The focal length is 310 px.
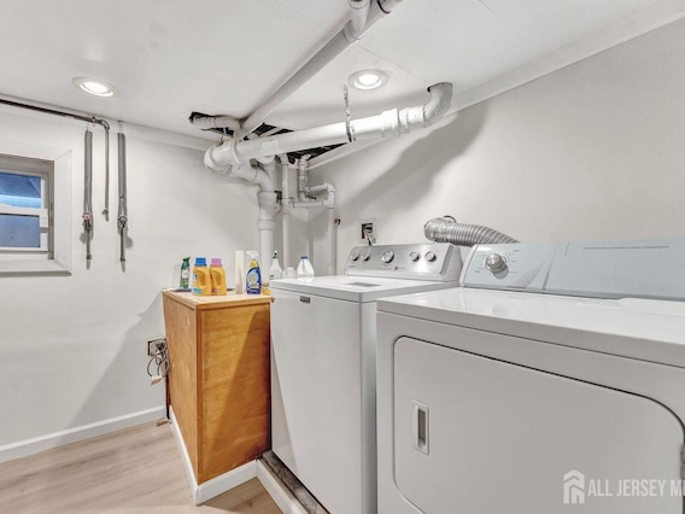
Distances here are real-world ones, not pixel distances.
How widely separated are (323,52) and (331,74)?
0.95 ft

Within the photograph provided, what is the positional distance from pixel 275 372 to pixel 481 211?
1441 millimetres

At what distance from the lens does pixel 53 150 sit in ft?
6.25

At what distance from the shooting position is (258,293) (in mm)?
1836

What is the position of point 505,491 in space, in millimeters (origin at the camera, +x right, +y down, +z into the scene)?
(371, 537, 721)

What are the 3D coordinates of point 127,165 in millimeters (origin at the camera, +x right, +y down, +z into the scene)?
(-1591, -670, 2173)

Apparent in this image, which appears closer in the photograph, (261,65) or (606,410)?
(606,410)

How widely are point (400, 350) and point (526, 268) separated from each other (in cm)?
61

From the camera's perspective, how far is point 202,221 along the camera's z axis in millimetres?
2496

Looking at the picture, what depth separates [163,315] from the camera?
7.57 feet

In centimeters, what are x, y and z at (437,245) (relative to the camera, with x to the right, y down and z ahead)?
(47, -6, 156)

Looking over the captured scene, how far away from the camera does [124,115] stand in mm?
2057

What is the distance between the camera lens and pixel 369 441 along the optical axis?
1106mm

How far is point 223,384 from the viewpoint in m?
1.54

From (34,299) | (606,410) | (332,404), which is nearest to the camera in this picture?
(606,410)

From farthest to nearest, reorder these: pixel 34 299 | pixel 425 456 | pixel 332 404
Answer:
pixel 34 299
pixel 332 404
pixel 425 456

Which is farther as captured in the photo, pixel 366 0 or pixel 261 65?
pixel 261 65

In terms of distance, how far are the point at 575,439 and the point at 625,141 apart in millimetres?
1319

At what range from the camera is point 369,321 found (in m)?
1.11

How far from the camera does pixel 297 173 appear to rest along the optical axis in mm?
2914

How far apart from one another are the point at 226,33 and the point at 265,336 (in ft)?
4.82

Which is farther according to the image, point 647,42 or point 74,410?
point 74,410

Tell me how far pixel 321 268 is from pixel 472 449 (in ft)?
7.30
